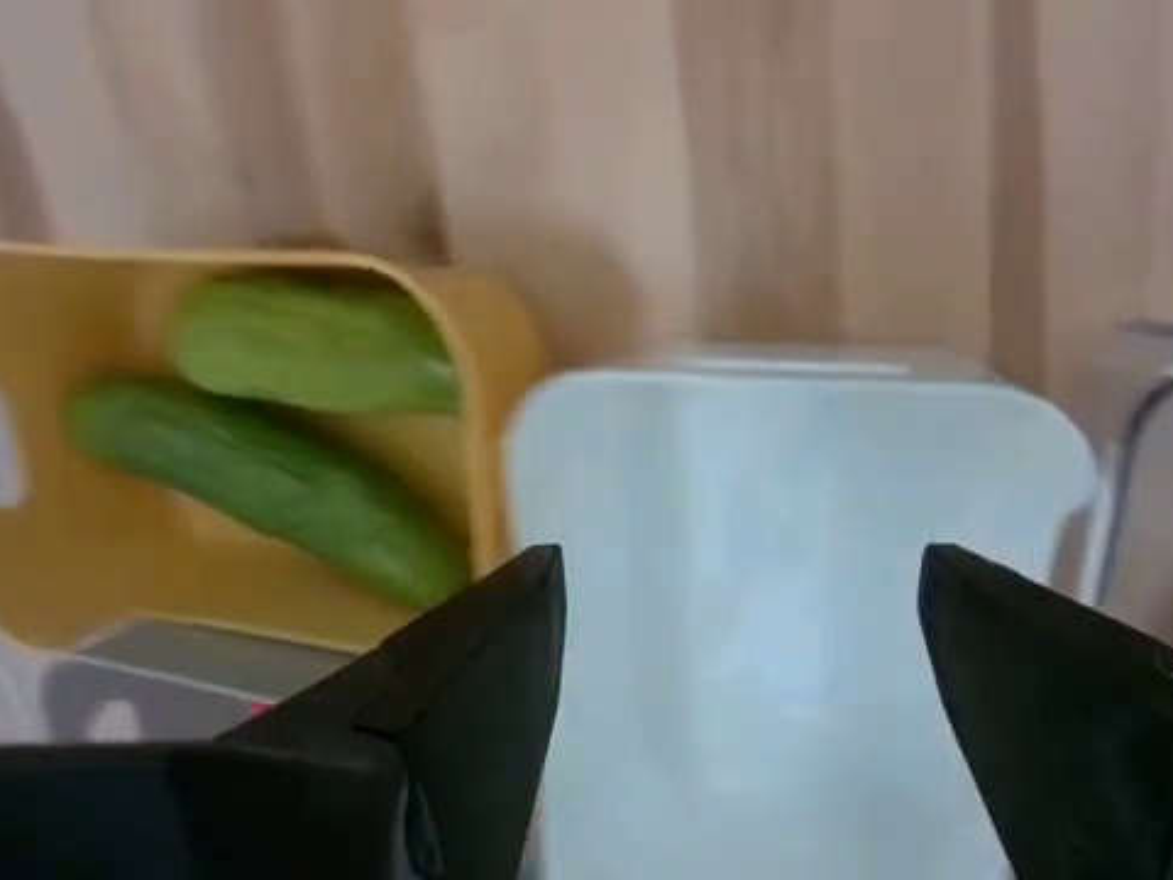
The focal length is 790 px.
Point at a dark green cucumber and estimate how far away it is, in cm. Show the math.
Pixel: (191, 441)
Endpoints: (251, 526), (297, 428)
Size in pixels = sqrt((297 - 251)**2 + (526 - 428)**2) = 108 px
Real size ~ 4.0 cm
Distance from the camera = focal length * real size / size in pixels = 790 * 4.0 / 108 = 29.3 cm
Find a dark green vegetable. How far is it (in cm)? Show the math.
Pixel: (333, 350)
Endpoints: (310, 407), (322, 288)
Size in pixels = sqrt((322 - 310)**2 + (407 - 288)**2) = 120 px
Real size ~ 3.9 cm
Distance from the camera = focal length * real size / size in pixels = 790 * 3.9 / 120 = 25.7 cm
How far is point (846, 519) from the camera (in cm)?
27.4
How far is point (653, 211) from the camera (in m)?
0.259
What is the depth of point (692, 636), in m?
0.304
